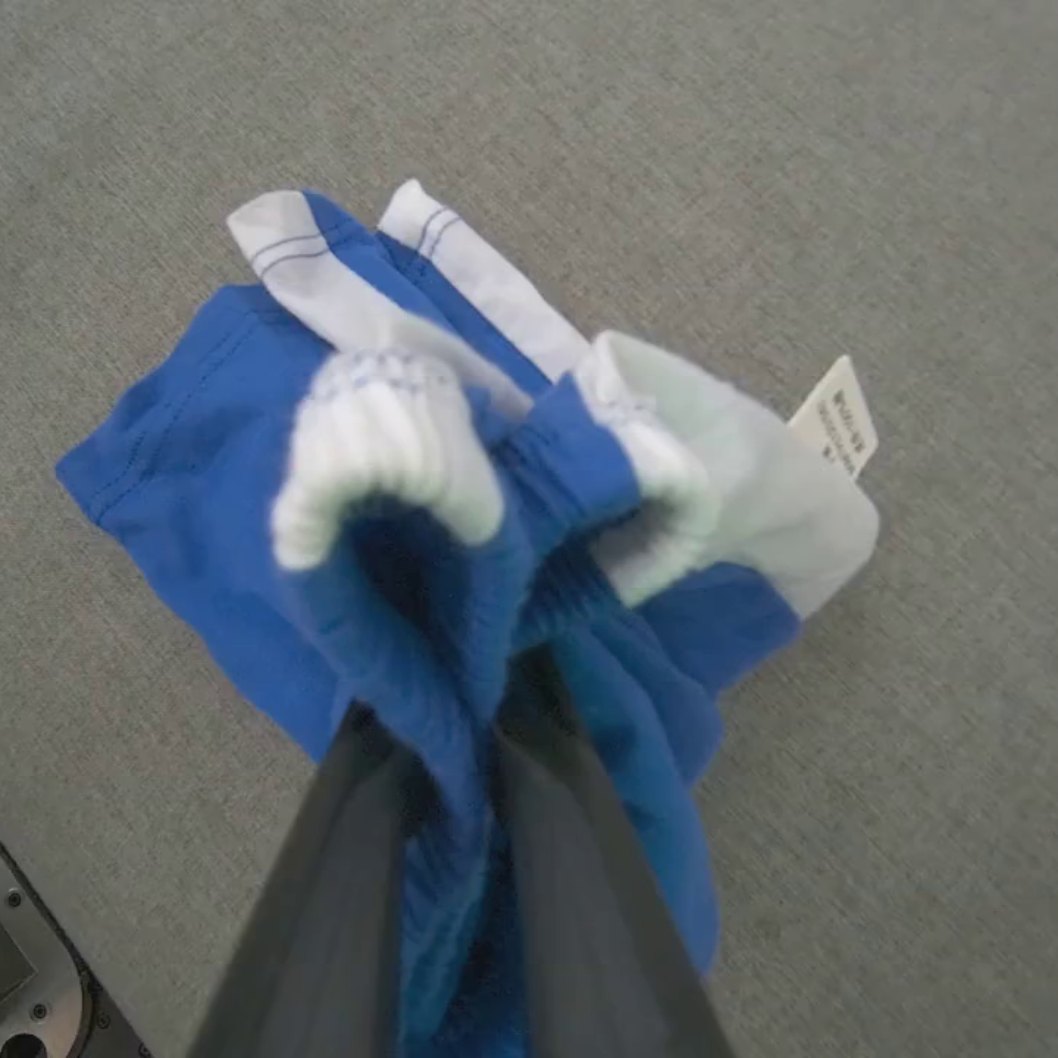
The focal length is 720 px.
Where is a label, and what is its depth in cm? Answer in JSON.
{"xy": [835, 419], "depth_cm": 21.4}
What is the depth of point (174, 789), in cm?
21.9
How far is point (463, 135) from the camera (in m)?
0.242
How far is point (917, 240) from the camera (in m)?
0.231
